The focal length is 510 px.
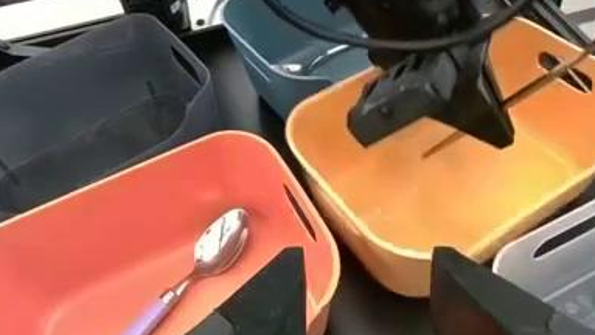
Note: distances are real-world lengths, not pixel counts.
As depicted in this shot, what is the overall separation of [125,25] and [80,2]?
0.810ft

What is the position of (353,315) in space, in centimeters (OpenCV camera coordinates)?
(3.6, 9.6, 32.1)

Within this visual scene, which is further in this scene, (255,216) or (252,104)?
(252,104)

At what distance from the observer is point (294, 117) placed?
13.44 inches

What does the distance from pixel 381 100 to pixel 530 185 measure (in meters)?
0.175

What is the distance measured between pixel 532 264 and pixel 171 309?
227 millimetres

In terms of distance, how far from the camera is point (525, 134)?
1.302 ft

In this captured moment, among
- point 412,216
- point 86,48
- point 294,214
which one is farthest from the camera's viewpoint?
point 86,48

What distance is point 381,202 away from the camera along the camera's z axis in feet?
1.229

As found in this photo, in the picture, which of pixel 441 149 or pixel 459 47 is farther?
pixel 441 149

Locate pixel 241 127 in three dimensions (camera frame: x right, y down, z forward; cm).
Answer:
(-4.9, -3.4, 45.5)

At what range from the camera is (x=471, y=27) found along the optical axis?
0.287m

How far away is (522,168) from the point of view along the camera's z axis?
0.375 meters

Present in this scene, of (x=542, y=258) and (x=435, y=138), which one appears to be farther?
(x=435, y=138)

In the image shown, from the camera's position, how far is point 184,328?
0.328m

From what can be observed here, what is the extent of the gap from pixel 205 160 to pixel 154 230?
0.208ft

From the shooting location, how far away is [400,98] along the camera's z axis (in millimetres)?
249

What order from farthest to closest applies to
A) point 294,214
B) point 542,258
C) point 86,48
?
point 86,48
point 294,214
point 542,258

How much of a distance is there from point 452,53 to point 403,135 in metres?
0.145

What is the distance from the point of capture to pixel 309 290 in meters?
0.324

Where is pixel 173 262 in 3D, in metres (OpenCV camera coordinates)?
(-0.089, 0.069, 0.362)

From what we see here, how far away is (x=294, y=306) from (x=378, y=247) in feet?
0.634

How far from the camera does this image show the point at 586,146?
0.347m
